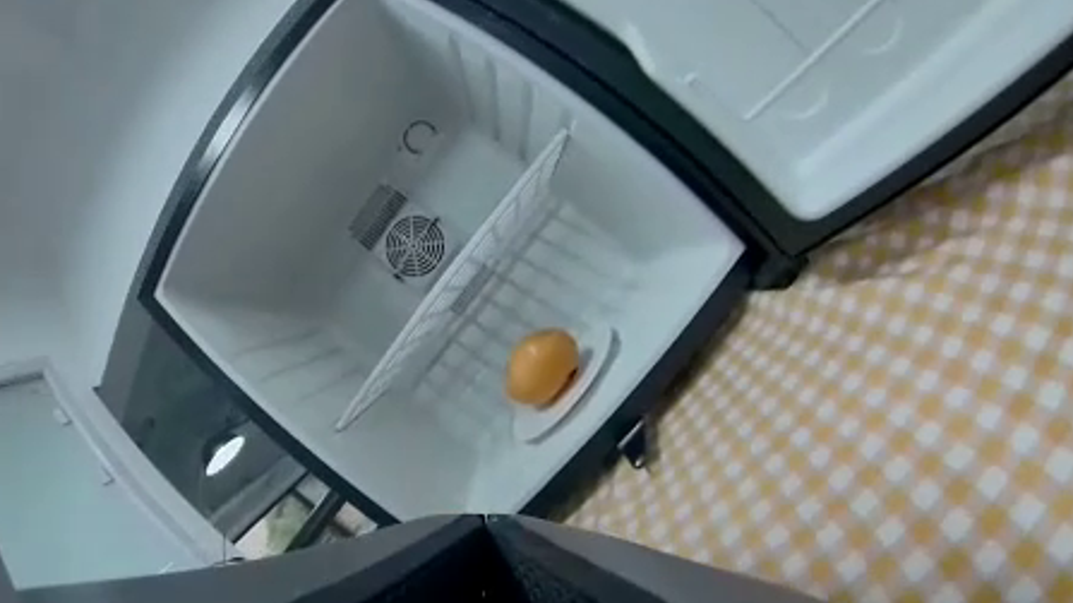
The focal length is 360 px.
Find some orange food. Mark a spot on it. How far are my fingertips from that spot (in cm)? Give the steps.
Where the fingertips would meet: at (463, 512), depth ≈ 10.7 cm
Orange food: at (543, 361), depth ≈ 36.0 cm
Ahead = object depth - fingertip depth = 36.0 - 10.7 = 25.3 cm
Right of the fingertips ≈ 6.5 cm
Down from the fingertips ≈ -3.3 cm
Total distance = √(ahead² + right² + down²) = √(25.3² + 6.5² + (-3.3)²) = 26.3 cm
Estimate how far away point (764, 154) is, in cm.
17.9
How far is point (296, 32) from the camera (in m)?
0.251
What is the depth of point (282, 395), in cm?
33.2
